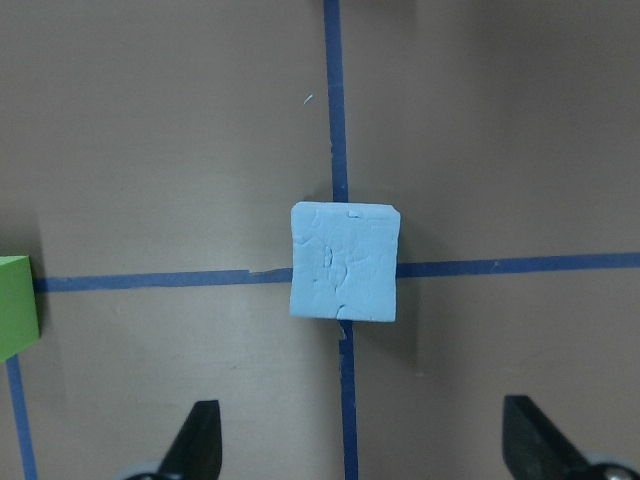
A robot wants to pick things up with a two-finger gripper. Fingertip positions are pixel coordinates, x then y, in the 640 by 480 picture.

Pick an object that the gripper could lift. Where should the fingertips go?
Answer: [[278, 250], [408, 256]]

